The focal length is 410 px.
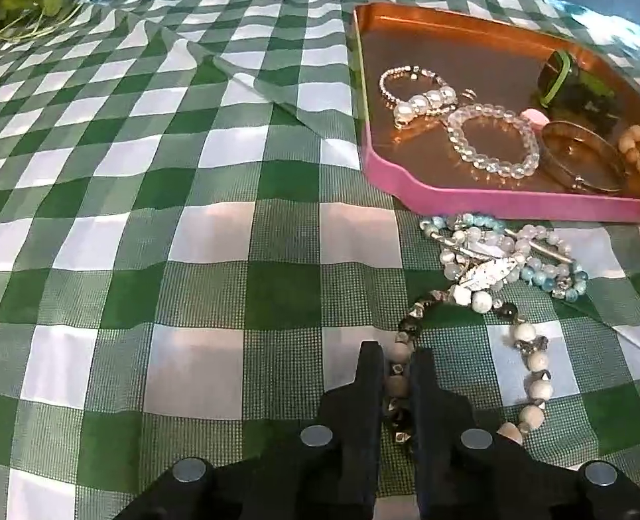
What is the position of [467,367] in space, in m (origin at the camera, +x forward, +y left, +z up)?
(0.127, -0.048, -0.036)

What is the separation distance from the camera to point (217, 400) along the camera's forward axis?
120 millimetres

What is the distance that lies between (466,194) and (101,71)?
283 mm

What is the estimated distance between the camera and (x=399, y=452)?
11.0 cm

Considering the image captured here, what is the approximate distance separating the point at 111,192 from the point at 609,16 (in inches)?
25.93

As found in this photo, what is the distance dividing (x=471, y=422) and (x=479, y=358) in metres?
0.049

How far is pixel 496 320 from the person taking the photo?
0.137 m

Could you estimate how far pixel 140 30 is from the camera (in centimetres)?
30.3

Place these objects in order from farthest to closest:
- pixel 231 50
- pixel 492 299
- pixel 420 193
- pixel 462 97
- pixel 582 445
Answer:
pixel 231 50
pixel 462 97
pixel 420 193
pixel 492 299
pixel 582 445

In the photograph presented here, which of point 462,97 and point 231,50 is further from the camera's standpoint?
point 231,50

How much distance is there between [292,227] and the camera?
0.162 m

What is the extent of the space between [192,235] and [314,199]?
0.175 ft

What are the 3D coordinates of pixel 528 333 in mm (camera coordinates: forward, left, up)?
(131, -74, -27)

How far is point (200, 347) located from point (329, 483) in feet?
0.242

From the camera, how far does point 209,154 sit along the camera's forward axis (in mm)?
191

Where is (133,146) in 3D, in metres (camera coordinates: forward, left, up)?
(0.199, 0.103, 0.059)

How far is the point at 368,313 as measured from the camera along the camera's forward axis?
139mm

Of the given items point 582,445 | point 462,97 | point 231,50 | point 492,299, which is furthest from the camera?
point 231,50

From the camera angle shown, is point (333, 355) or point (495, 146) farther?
point (495, 146)

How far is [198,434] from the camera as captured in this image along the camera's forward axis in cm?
11.3

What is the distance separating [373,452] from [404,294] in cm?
7.6

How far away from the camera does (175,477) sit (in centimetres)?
6.8

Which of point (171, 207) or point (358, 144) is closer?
point (171, 207)
